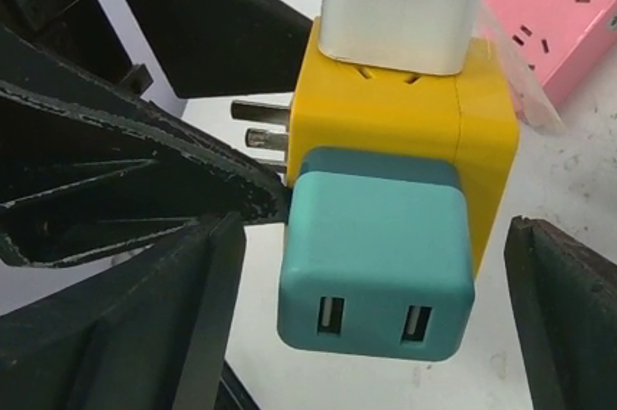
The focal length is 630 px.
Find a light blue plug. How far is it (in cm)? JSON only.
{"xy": [379, 263], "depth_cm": 12.4}
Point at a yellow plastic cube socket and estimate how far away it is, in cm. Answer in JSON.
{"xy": [375, 109], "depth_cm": 15.4}
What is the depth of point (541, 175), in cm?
33.6
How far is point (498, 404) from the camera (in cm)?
32.3
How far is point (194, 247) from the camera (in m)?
0.116
